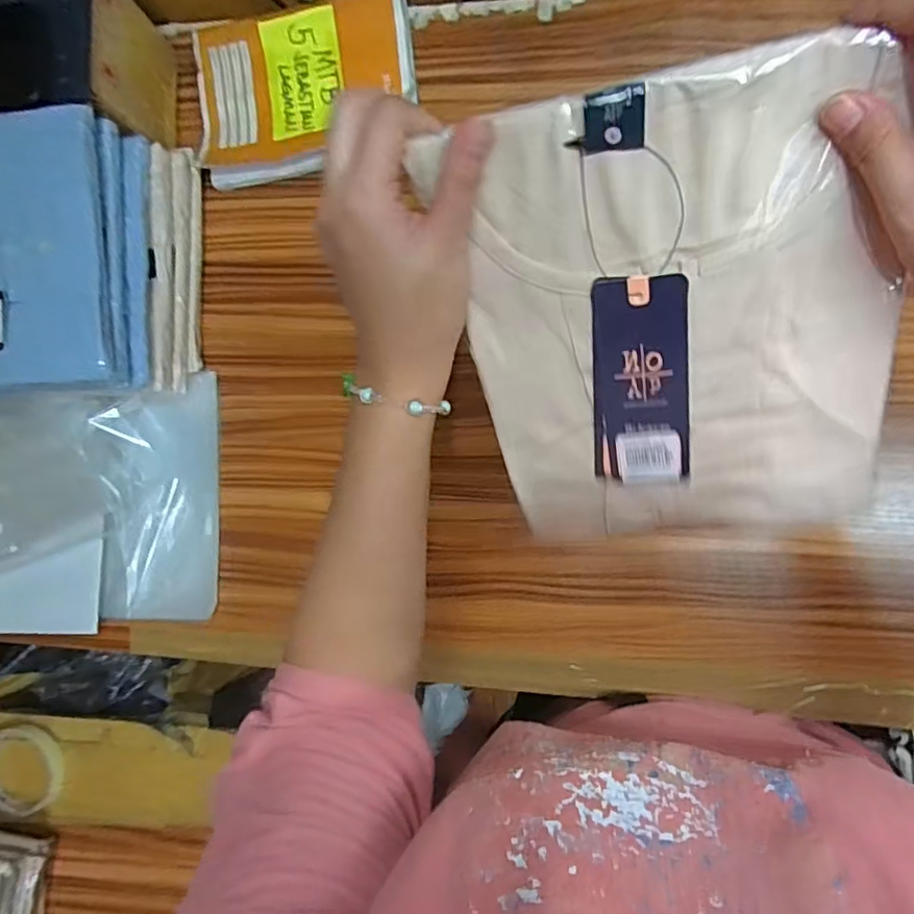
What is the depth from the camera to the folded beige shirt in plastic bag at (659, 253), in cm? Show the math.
Edges: (769, 41), (772, 528)
Physical size parallel to the image plane ~ 24.7 cm
Size in the image = sqrt((772 - 769)**2 + (528 - 41)**2) = 487 px
Focal length ~ 600 px
Depth = focal length * physical size / size in the image = 600 * 24.7 / 487 = 30.4 cm
